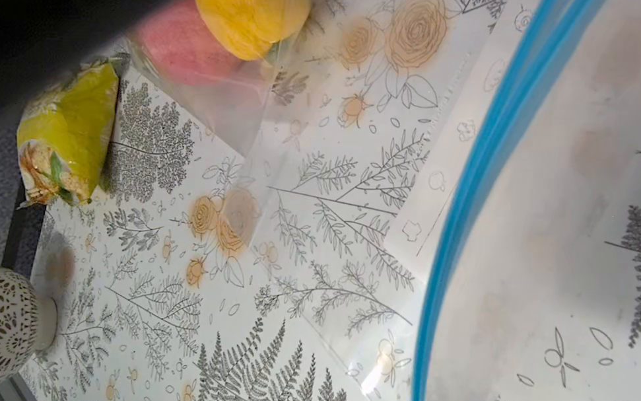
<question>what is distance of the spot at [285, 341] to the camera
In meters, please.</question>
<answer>It's about 0.274 meters away.</answer>
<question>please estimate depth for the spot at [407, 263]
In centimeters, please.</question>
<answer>About 22.0 centimeters from the camera.</answer>
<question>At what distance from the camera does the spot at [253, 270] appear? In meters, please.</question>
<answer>It's about 0.305 meters away.</answer>
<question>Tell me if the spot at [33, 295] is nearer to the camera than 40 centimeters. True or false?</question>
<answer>False</answer>
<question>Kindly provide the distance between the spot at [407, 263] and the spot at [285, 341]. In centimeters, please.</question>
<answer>roughly 9.7 centimeters</answer>
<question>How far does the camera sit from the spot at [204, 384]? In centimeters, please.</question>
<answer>I'd estimate 32.5 centimeters.</answer>
